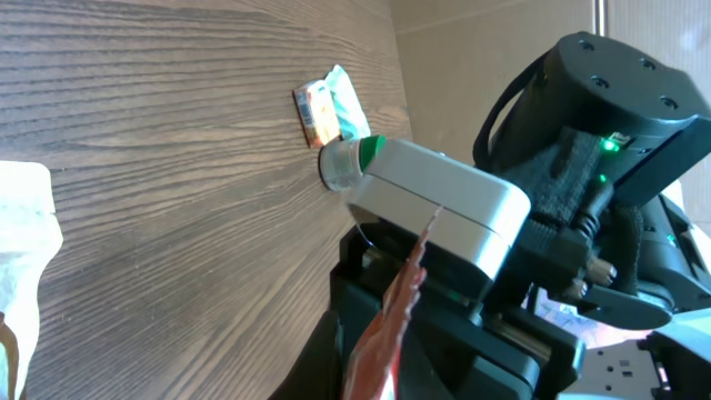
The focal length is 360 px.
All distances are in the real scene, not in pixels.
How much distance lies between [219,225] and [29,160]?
0.461 feet

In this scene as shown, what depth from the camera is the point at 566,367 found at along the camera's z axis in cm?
12.6

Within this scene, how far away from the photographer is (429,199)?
0.092 meters

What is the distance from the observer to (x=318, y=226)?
469 millimetres

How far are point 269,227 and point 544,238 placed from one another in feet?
1.035

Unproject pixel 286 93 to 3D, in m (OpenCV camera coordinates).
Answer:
(-0.085, -0.128, 0.432)

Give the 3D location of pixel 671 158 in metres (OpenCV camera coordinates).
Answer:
(0.127, -0.017, 0.144)

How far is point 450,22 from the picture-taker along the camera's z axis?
0.861 metres

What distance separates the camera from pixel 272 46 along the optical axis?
416mm

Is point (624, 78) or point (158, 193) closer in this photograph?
point (624, 78)

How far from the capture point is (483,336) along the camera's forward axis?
0.126 meters

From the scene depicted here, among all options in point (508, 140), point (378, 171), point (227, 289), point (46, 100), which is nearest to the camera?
point (378, 171)

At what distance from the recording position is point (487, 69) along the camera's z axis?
860 mm

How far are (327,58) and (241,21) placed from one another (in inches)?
7.59

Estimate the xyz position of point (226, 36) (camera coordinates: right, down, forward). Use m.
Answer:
(-0.126, -0.159, 0.347)

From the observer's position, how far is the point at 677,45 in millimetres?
715

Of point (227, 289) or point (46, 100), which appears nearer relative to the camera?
point (46, 100)

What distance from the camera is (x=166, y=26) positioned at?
28.3 cm

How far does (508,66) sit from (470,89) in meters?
0.097

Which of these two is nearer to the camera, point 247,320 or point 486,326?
point 486,326

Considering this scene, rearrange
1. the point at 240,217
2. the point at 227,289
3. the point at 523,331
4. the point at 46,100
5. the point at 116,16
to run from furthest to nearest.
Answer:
1. the point at 240,217
2. the point at 227,289
3. the point at 116,16
4. the point at 46,100
5. the point at 523,331

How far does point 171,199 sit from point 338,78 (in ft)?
1.100

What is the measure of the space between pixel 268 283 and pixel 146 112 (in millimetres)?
193
